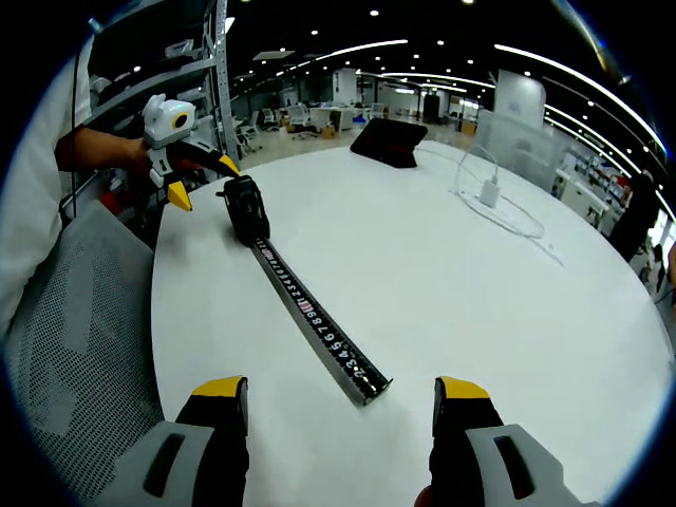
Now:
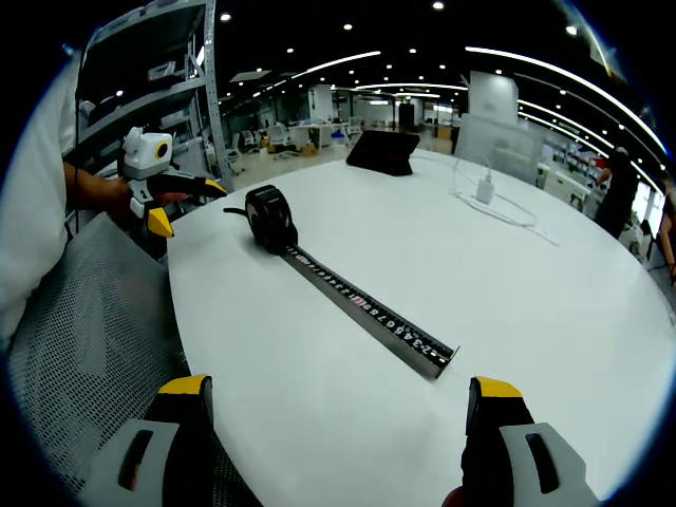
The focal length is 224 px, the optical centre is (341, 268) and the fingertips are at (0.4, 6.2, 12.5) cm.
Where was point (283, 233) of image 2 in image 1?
[256, 225]
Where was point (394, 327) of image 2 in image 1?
[332, 342]
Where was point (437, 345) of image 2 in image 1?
[371, 370]
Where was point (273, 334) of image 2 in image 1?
[224, 328]
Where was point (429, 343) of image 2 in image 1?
[363, 366]
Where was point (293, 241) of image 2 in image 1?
[264, 233]
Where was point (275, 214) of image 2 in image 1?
[245, 207]
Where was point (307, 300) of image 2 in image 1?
[263, 299]
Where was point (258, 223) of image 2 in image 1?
[235, 215]
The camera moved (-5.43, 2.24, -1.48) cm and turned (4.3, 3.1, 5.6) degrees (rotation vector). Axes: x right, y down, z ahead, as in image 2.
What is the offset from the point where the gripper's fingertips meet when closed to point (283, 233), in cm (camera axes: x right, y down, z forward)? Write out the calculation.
In image 1: (256, 225)
Lens distortion: too large to triangulate
Estimated depth ≈ 28.5 cm
Right of the camera ≈ -7.6 cm
Down from the camera ≈ -4.6 cm
From the fingertips = (right, down, depth) - fingertips = (-7.6, -4.6, 28.5) - (0.4, 6.2, 12.5) = (-8.0, -10.8, 16.0) cm
Between the fingers? no
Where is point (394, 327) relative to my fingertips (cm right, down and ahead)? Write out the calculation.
In image 1: (332, 342)
Lens distortion: small
Corrected for the turn = (332, 342) rotated by (-4.3, -3.1, -5.6) degrees = (328, 363)
Parallax in x = 328 - 394 = -66 px
Pixels from centre = 328 - 341 = -13 px
Depth = (focal length × move right - pixels from centre × move ahead) / parallax = (224 × (-5.43) - (-13) × (-1.48)) / (-66) = (-1216.32 - 19.24) / (-66) = -1235.56 / (-66) = 18.7 cm
Right of the camera ≈ 4.7 cm
Down from the camera ≈ 5.2 cm
From the fingertips = (right, down, depth) - fingertips = (4.7, 5.2, 18.7) - (0.4, 6.2, 12.5) = (4.3, -1.0, 6.2) cm
Between the fingers? no
